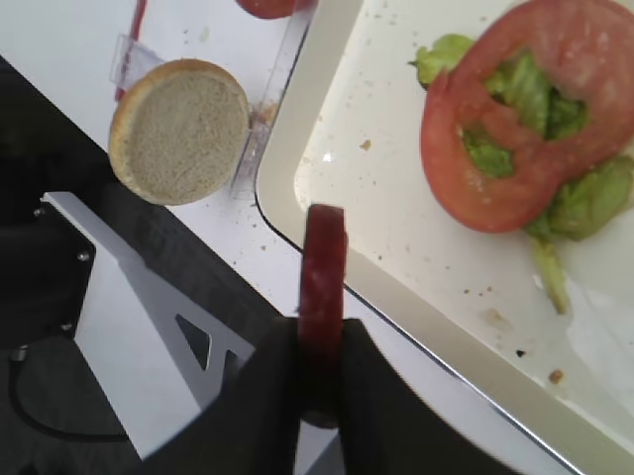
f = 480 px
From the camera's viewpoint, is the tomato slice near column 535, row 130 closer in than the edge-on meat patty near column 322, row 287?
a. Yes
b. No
b
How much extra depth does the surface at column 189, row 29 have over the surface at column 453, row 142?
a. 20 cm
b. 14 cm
b
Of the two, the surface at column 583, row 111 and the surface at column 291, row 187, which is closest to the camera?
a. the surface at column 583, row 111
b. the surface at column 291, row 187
a
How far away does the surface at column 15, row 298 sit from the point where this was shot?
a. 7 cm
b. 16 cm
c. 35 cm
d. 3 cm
c
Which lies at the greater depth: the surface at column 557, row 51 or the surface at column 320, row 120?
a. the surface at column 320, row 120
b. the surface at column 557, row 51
a
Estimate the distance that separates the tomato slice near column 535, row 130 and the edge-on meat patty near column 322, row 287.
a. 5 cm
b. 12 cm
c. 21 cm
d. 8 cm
b
